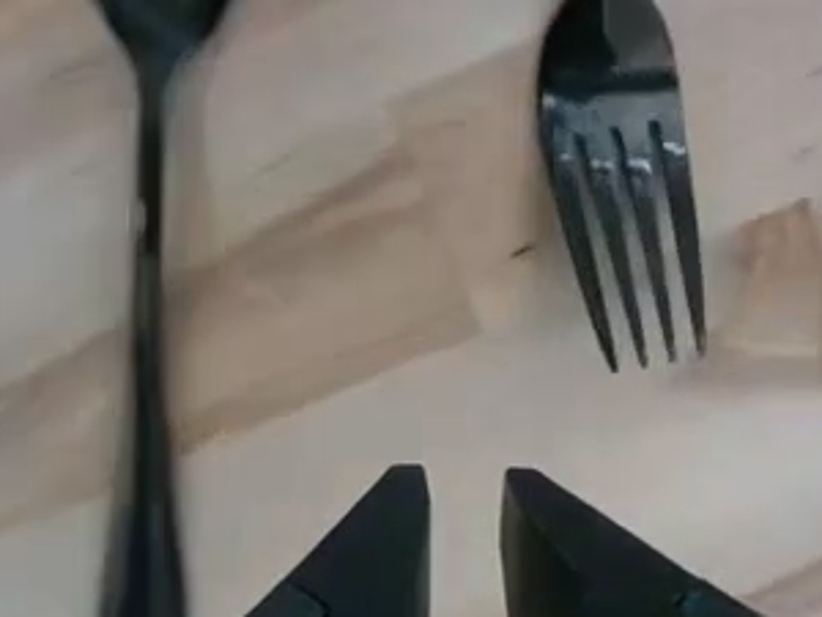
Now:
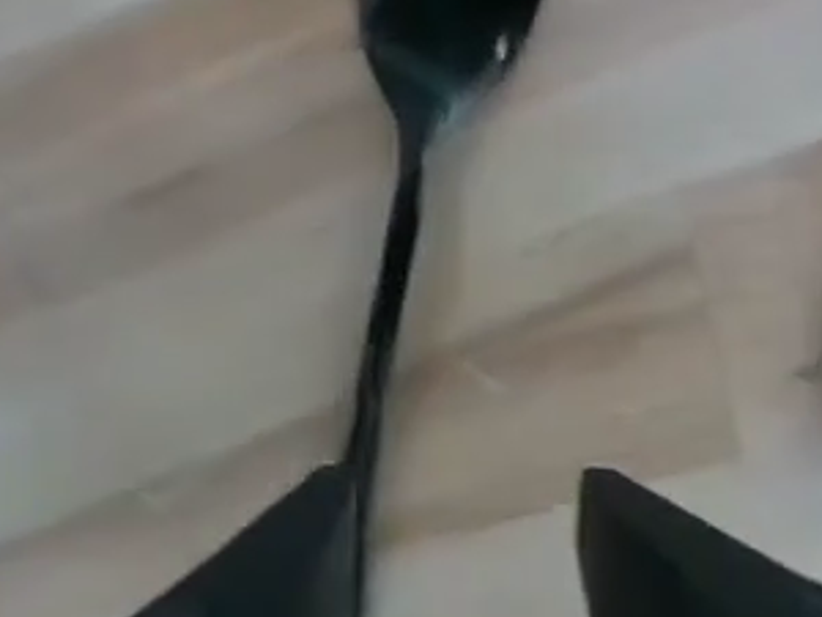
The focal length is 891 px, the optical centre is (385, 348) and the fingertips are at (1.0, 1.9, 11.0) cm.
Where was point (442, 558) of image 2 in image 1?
[234, 454]
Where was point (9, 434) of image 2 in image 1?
out of view
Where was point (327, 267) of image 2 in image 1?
[90, 201]
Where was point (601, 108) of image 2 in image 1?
[309, 38]
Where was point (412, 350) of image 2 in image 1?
[176, 269]
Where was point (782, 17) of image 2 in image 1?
out of view
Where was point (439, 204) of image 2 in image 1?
[181, 135]
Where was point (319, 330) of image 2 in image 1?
[90, 258]
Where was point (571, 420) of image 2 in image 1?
[330, 314]
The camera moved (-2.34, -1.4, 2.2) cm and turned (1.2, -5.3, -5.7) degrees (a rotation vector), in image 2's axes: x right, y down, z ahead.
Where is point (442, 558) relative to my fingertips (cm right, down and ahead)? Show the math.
Match in image 1: (234, 454)
Lens distortion: small
With the camera's turn undone = (234, 454) rotated by (-1.2, 5.3, 5.7) degrees = (307, 460)
Shift in x = 307 − 442 = -135 px
Pixels from centre = 307 − 385 = -78 px
Depth = (focal length × move right − pixels from centre × move ahead) ÷ shift = (891 × (-2.34) − (-78) × 2.2) ÷ (-135) = (-2084.94 − (-171.6)) ÷ (-135) = -1913.34 ÷ (-135) = 14.2 cm
Right of the camera = (x − centre x) × depth ÷ focal length = (442 − 385) × 14.2 ÷ 891 = 0.9 cm
Down from the camera = (y − centre y) × depth ÷ focal length = (558 − 348) × 14.2 ÷ 891 = 3.3 cm
From the fingertips = (right, down, depth) − fingertips = (0.9, 3.3, 14.2) − (1.0, 1.9, 11.0) = (-0.1, 1.4, 3.2) cm
Between the fingers? no
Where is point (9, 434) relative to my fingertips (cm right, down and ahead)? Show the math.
Match in image 1: out of view, so can't triangulate
Estimated depth ≈ 14.1 cm
Right of the camera = (x − centre x) × depth ÷ focal length = (9 − 385) × 14.1 ÷ 891 = -6.0 cm
Down from the camera = (y − centre y) × depth ÷ focal length = (434 − 348) × 14.1 ÷ 891 = 1.4 cm
From the fingertips = (right, down, depth) − fingertips = (-6.0, 1.4, 14.1) − (1.0, 1.9, 11.0) = (-7.0, -0.5, 3.1) cm
Between the fingers? no
